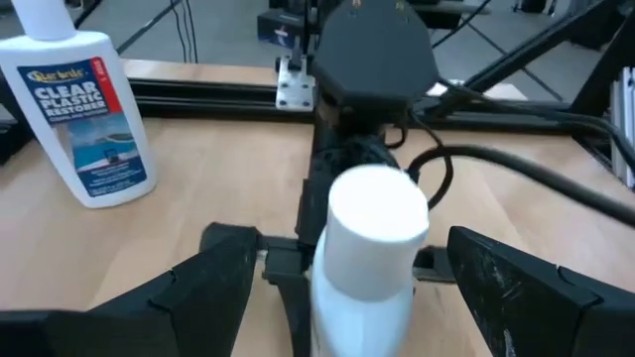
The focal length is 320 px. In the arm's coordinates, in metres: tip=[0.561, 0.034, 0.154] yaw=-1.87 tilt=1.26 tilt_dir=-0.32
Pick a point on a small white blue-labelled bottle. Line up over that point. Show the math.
Small white blue-labelled bottle: pixel (63, 68)
Spot straight below the gripper: (349, 238)
Gap right in the picture ~ -0.187 m
Gap up in the picture ~ 0.145 m
Picture right, in the arm's axes = (cos(yaw), sin(yaw)) = (cos(-1.87), sin(-1.87)) = (-0.295, -0.956)
Picture up, in the arm's axes = (-sin(yaw), cos(yaw)) = (0.956, -0.295)
Move = gap right * picture right + gap up * picture up = -0.187 * (-0.295, -0.956) + 0.145 * (0.956, -0.295) = (0.194, 0.136) m
Target = tip + move = (0.561, 0.034) + (0.194, 0.136) = (0.755, 0.170) m
Length of the move = sqrt(0.194**2 + 0.136**2) = 0.237 m
Already lined up (within 0.02 m)? 0.237 >= 0.02, so no
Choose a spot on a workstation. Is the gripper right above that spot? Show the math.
Workstation: pixel (82, 254)
Spot straight below the gripper: (349, 238)
Gap right in the picture ~ -0.198 m
Gap up in the picture ~ 0.097 m (measured in the arm's xy plane; from this camera angle, the point appears below the landing spot)
Picture right, in the arm's axes = (cos(yaw), sin(yaw)) = (cos(-1.87), sin(-1.87)) = (-0.295, -0.956)
Picture up, in the arm's axes = (-sin(yaw), cos(yaw)) = (0.956, -0.295)
Move = gap right * picture right + gap up * picture up = -0.198 * (-0.295, -0.956) + 0.097 * (0.956, -0.295) = (0.151, 0.161) m
Target = tip + move = (0.561, 0.034) + (0.151, 0.161) = (0.712, 0.195) m
Length of the move = sqrt(0.151**2 + 0.161**2) = 0.221 m
Lined up (within 0.02 m)? 0.221 >= 0.02, so no
